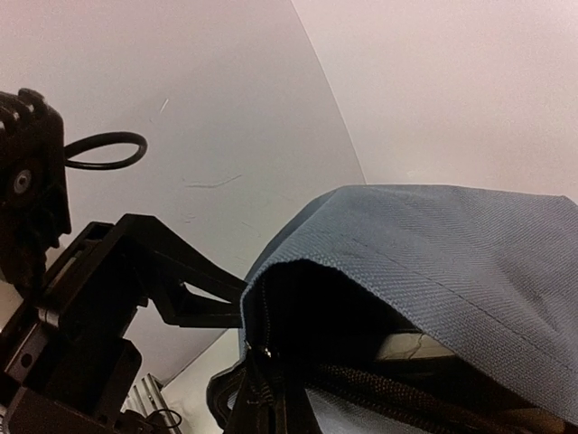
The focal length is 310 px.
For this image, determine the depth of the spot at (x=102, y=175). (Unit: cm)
approx. 46.9 centimetres
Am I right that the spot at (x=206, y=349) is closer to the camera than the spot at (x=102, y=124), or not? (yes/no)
no
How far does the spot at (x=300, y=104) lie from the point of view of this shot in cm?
approx. 68.6 centimetres
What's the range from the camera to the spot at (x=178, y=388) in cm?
approx. 57.4 centimetres
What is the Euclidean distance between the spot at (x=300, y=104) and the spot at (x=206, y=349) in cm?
approx. 60.9 centimetres
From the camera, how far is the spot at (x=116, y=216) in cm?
approx. 49.9 centimetres
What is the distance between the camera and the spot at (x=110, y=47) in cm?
approx. 42.1 centimetres
